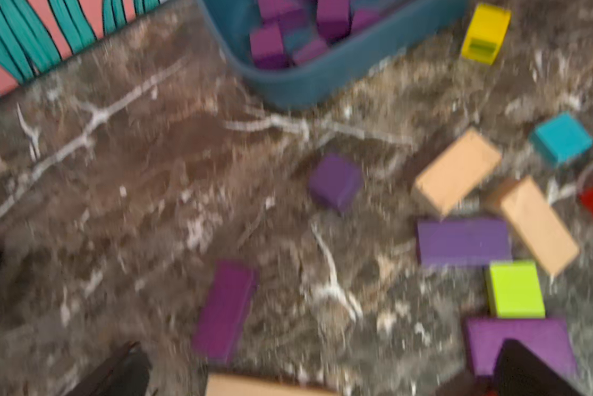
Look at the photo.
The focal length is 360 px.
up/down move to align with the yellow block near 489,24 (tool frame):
up: 1.7 inches
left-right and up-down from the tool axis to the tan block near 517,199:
right: 5.4 inches, then down: 1.9 inches
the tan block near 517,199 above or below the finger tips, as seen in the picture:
above
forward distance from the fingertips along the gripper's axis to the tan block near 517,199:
5.7 inches
